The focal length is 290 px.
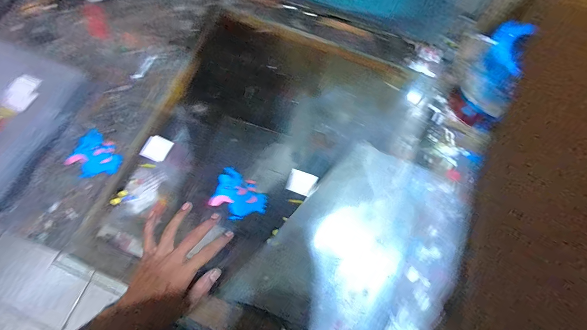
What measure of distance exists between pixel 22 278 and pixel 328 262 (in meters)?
1.16

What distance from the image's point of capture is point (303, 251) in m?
0.46

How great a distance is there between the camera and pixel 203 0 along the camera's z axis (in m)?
0.61

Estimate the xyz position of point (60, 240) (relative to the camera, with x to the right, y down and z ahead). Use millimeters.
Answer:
(-376, 123, 471)

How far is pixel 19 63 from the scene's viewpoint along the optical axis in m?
0.54

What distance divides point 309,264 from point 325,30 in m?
0.47

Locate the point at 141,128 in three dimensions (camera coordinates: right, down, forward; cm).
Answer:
(-28.0, -6.7, 53.8)

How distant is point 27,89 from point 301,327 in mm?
613

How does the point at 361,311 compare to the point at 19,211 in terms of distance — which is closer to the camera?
the point at 361,311

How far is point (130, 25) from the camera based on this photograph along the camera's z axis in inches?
23.49

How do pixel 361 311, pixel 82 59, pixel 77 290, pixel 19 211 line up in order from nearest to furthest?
pixel 361 311 < pixel 19 211 < pixel 82 59 < pixel 77 290

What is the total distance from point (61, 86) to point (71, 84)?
0.02 metres

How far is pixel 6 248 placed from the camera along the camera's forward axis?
1042 mm

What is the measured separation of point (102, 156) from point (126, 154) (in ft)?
0.14

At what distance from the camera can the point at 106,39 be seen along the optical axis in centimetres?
58.7

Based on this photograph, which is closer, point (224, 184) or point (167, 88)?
point (224, 184)

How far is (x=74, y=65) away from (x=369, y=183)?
594 mm

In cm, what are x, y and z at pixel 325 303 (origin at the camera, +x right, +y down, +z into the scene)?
(5.0, 21.2, 44.7)

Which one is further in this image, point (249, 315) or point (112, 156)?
point (112, 156)

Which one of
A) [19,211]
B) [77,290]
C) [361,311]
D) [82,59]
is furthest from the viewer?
[77,290]

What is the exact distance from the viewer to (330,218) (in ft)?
1.53

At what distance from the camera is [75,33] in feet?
1.95

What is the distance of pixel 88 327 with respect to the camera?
37.8 centimetres
